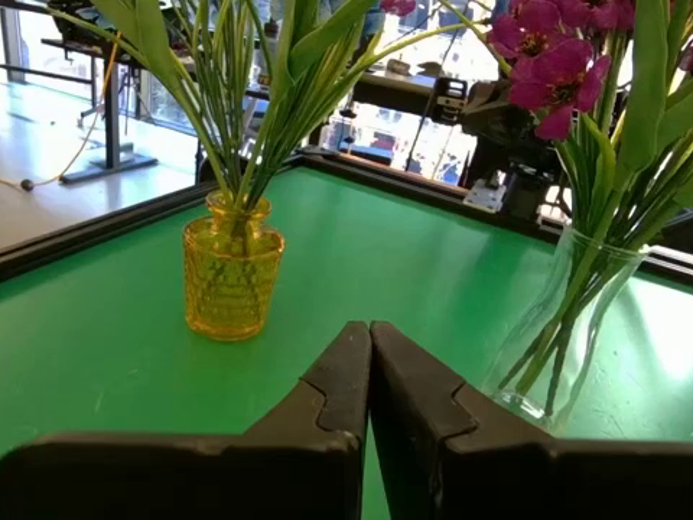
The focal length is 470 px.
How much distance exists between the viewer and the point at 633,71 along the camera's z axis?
0.204 meters

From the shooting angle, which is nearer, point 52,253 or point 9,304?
point 9,304

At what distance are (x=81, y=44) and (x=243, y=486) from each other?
105.84 inches

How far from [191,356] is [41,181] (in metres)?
2.739

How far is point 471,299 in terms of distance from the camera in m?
0.485

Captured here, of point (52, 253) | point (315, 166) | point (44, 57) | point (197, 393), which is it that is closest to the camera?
point (197, 393)

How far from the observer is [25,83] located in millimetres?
3597

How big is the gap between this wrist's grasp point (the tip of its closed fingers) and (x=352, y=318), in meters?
0.298

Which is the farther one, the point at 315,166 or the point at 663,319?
the point at 315,166

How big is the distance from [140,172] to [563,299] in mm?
3074

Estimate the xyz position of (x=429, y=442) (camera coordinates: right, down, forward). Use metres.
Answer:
(0.010, 0.023, 0.059)

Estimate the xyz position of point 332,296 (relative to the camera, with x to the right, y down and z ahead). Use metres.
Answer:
(-0.013, 0.034, 0.429)

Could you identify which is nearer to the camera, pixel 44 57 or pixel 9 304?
pixel 9 304

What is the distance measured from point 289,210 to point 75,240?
10.44 inches

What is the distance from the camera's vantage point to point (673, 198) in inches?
9.16

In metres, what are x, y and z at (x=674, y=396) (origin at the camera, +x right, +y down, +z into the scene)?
(0.274, 0.114, 0.405)

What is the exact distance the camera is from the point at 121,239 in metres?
0.439

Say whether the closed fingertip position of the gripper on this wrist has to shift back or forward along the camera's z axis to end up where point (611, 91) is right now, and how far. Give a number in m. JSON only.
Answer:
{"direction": "forward", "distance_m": 0.111}

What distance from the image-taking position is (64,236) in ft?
1.291

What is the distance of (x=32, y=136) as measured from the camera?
10.066ft

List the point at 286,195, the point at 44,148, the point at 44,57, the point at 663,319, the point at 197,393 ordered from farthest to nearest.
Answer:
the point at 44,57, the point at 44,148, the point at 286,195, the point at 663,319, the point at 197,393

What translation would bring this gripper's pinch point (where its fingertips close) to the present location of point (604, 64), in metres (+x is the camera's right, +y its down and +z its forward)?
(0.104, -0.102, 0.092)

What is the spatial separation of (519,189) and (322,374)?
679 mm

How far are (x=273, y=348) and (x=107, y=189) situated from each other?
2639 mm

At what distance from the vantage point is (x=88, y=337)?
12.19 inches

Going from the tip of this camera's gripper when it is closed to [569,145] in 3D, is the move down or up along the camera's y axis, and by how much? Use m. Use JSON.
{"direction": "up", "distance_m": 0.078}

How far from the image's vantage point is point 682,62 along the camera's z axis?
217mm
